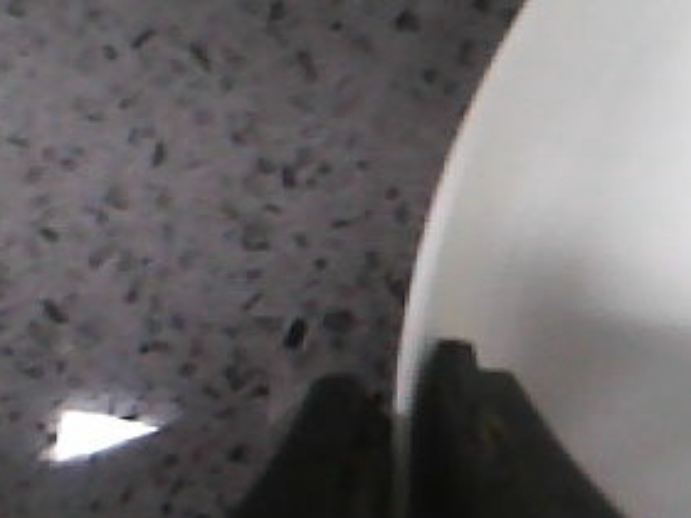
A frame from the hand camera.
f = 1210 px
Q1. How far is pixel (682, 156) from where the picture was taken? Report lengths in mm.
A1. 135 mm

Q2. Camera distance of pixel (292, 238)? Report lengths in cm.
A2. 13.8 cm

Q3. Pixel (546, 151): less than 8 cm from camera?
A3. No

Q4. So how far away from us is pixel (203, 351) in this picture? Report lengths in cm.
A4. 13.9 cm

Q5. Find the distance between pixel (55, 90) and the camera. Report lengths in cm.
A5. 13.9 cm

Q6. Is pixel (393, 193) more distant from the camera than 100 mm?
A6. Yes

